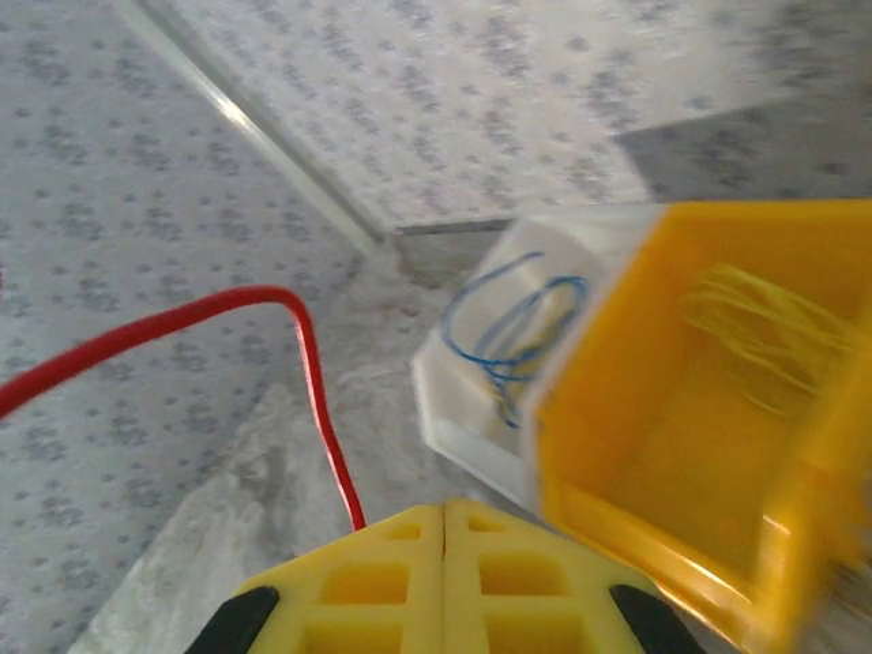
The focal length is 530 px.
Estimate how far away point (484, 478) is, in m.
0.322
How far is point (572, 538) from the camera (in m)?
0.266
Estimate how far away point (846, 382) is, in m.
0.179
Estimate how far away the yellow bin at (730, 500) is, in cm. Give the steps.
True size ≈ 19.2 cm
Edges: (703, 203), (703, 619)
Size in the image = 619 - 203 = 416 px
Depth = focal length · true size / size in the image = 530 · 19.2 / 416 = 24.5 cm
